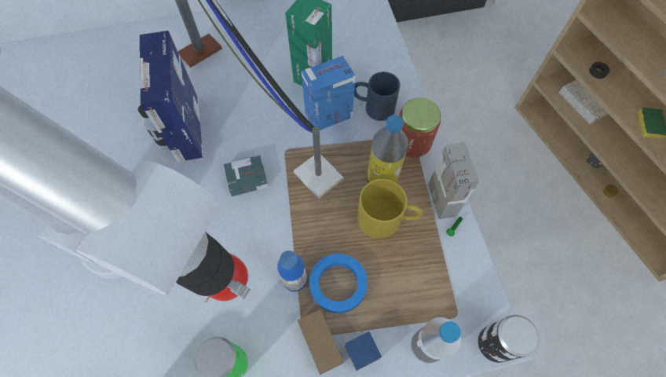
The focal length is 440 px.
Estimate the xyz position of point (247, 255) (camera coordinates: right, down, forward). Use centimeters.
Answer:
(-17.4, 13.7, 90.4)

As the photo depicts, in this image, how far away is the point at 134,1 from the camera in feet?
3.73

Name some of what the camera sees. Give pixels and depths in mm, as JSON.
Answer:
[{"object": "can", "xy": [508, 339], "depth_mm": 717}, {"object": "jar", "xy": [420, 125], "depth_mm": 903}, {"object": "box", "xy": [328, 93], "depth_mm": 926}]

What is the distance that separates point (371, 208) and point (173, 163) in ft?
1.49

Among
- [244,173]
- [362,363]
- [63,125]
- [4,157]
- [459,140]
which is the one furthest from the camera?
[459,140]

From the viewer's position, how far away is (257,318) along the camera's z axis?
850 mm

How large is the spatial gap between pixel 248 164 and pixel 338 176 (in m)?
0.20

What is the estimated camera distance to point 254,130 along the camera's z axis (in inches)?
40.77

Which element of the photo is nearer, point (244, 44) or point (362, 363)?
point (362, 363)

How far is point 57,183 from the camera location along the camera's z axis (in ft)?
1.32

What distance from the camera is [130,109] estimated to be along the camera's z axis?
1061 millimetres

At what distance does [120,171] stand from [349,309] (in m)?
0.52

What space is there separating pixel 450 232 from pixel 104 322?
0.70 metres

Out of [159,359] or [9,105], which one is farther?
[159,359]

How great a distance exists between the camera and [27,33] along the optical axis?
3.755ft

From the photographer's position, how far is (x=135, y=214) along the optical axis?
42.7 cm

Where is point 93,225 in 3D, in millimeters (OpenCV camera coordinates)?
(-229, 36, 424)

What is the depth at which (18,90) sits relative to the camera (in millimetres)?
1085
